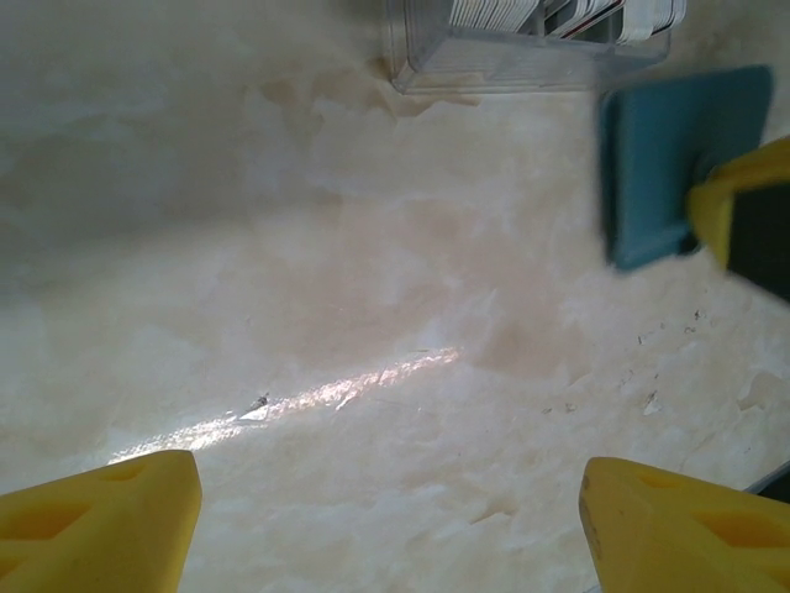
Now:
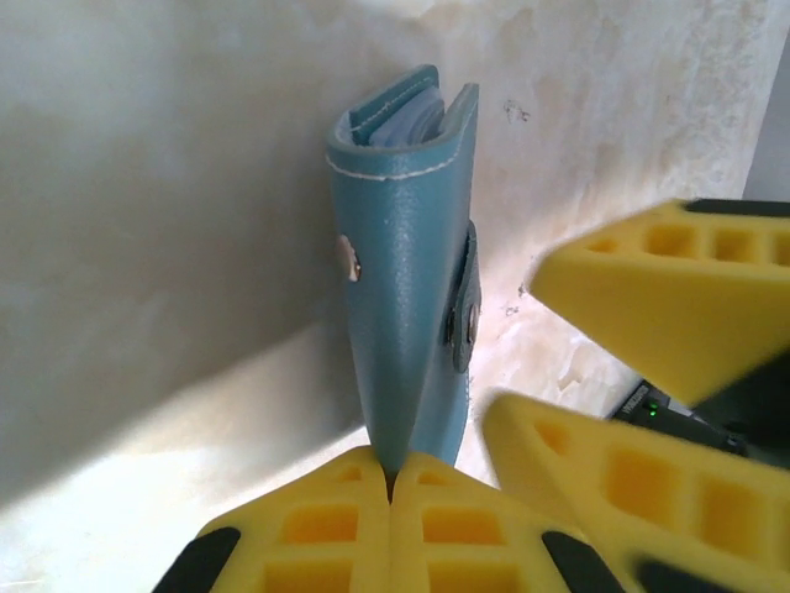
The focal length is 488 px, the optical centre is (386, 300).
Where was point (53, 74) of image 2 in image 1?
[477, 195]
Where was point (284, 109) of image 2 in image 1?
[555, 201]
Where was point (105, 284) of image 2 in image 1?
[479, 280]
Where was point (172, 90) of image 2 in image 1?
[512, 197]
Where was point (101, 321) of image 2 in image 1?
[475, 296]
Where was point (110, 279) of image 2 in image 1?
[481, 278]
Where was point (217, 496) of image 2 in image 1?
[504, 402]
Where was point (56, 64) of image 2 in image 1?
[478, 191]
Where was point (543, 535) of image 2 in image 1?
on the gripper
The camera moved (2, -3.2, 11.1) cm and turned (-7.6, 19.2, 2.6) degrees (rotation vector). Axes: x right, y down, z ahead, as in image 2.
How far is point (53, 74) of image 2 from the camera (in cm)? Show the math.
In image 1: (477, 195)
Lens distortion: small
With the camera's turn undone = (477, 195) rotated by (7.6, -19.2, -2.6) degrees = (305, 125)
Parallax in x = 305 − 53 = 252 px
Pixels from centre = 305 − 386 = -81 px
Depth = (focal length × move right − pixels from centre × move ahead) ÷ parallax = (488 × 2 − (-81) × 11.1) ÷ 252 = (976 − (-899.1)) ÷ 252 = 1875.1 ÷ 252 = 7.4 cm
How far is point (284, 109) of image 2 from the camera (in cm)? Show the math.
In image 1: (555, 201)
Lens distortion: small
With the camera's turn undone = (555, 201) rotated by (7.6, -19.2, -2.6) degrees = (382, 134)
Parallax in x = 382 − 284 = 98 px
Pixels from centre = 382 − 386 = -4 px
Depth = (focal length × move right − pixels from centre × move ahead) ÷ parallax = (488 × 2 − (-4) × 11.1) ÷ 98 = (976 − (-44.4)) ÷ 98 = 1020.4 ÷ 98 = 10.4 cm
